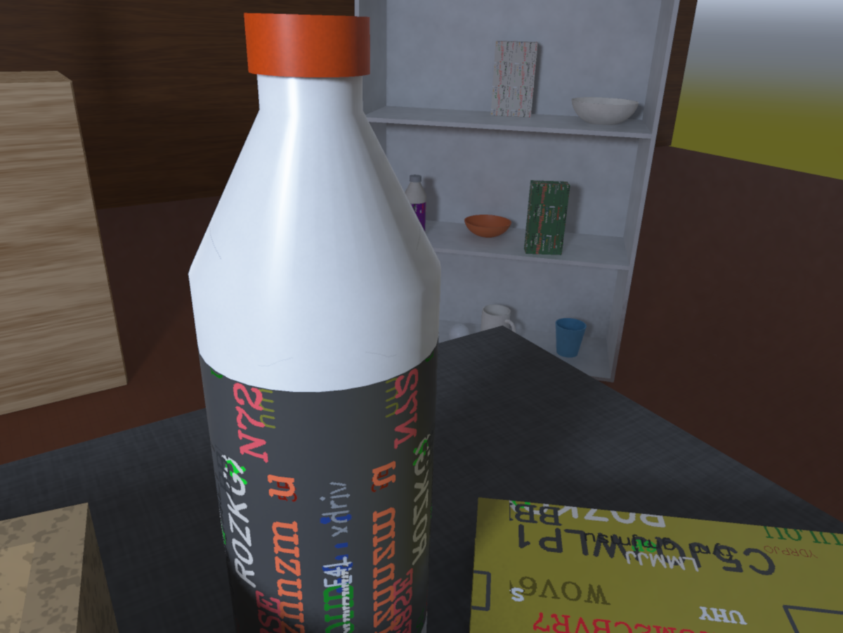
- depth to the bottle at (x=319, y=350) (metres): 0.156
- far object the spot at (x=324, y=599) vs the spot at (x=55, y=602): spot at (x=324, y=599)
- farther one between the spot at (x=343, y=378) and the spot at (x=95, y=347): spot at (x=95, y=347)
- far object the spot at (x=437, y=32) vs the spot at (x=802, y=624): spot at (x=437, y=32)
